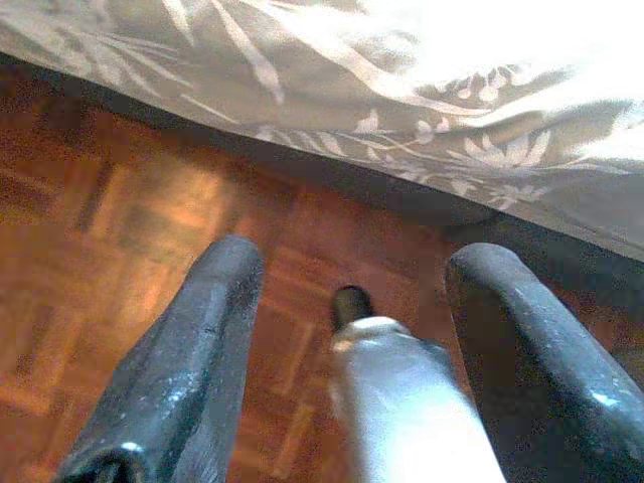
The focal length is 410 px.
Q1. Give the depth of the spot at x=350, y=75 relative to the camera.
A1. approx. 0.290 metres

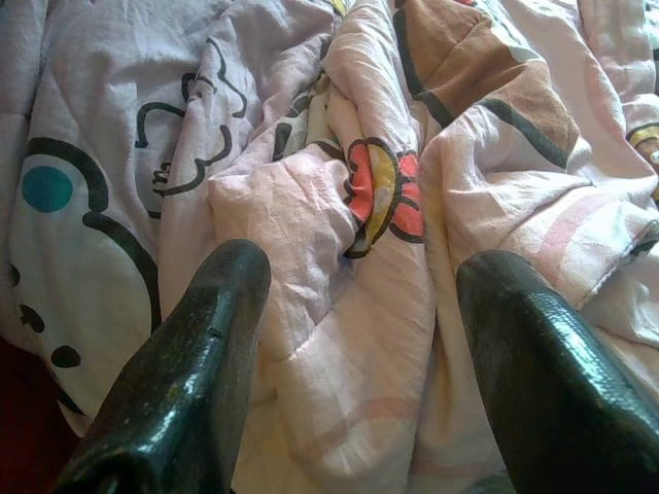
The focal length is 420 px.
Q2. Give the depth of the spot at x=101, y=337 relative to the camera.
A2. approx. 0.273 metres

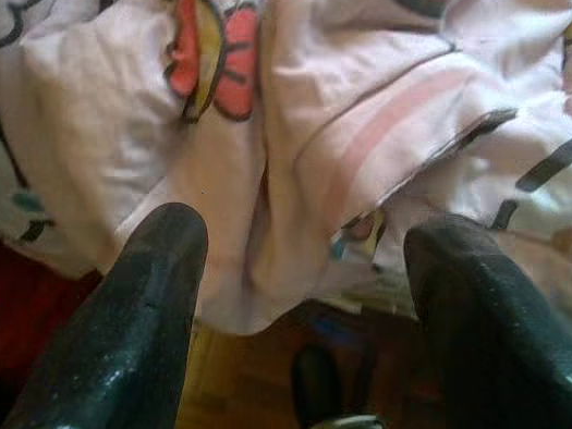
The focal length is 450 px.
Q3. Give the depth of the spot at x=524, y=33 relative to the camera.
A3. approx. 0.271 metres

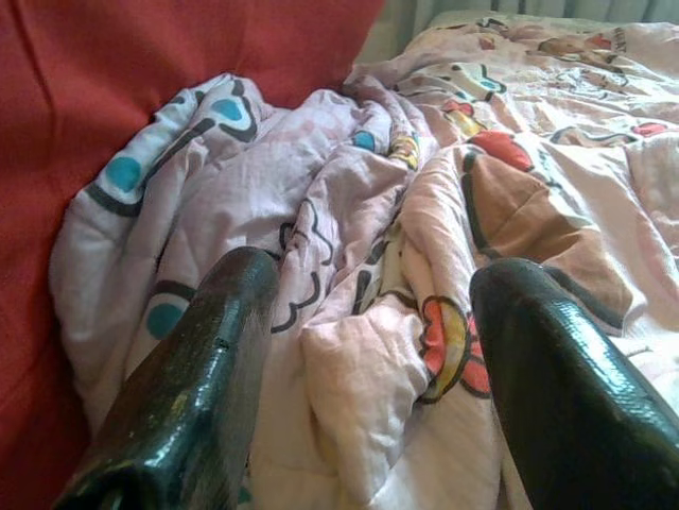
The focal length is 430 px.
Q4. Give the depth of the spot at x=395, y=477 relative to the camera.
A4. approx. 0.244 metres

